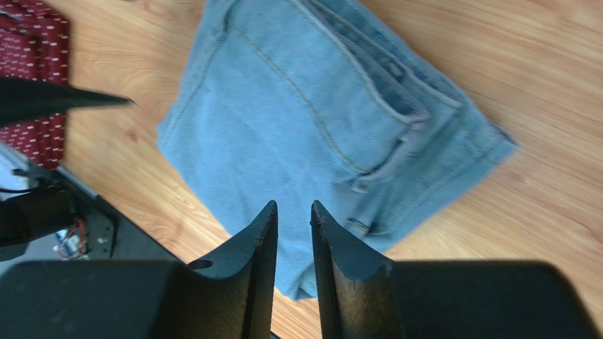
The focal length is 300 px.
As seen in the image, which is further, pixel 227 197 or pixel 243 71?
pixel 227 197

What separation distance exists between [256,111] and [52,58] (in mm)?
308

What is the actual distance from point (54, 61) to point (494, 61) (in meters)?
0.45

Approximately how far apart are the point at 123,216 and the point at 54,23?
242mm

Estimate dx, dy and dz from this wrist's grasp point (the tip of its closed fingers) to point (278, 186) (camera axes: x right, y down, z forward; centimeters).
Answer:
(-1.4, -0.3, 8.3)

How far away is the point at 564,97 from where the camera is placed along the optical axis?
17.6 cm

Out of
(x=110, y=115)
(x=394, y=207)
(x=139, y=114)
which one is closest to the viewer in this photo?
(x=394, y=207)

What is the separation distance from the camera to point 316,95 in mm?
188

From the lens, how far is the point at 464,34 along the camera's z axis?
19.0cm

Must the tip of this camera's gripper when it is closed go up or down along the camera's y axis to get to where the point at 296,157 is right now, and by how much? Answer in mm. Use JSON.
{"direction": "up", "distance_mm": 25}

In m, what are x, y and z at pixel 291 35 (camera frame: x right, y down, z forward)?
(-0.004, -0.082, 0.185)

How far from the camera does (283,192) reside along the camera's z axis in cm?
23.1

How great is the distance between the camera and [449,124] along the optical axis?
186 millimetres

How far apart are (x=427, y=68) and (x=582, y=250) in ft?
0.50

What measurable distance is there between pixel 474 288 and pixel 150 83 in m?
0.35

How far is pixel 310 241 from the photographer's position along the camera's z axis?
0.22 meters

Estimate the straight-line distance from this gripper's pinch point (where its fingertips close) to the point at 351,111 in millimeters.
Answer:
68

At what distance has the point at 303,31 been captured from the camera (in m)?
0.18

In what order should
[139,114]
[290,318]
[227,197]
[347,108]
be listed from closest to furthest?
[347,108] → [227,197] → [290,318] → [139,114]

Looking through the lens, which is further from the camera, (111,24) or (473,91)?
(111,24)

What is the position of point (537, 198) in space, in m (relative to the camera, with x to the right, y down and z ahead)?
(0.155, 0.019, 0.194)

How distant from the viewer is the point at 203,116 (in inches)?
9.79

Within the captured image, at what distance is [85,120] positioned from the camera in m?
0.39

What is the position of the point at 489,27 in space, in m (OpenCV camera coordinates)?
(0.117, -0.086, 0.184)

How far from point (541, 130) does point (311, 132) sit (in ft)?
0.46

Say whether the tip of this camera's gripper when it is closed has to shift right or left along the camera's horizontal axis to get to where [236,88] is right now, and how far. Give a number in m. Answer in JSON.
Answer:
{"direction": "left", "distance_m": 0.044}
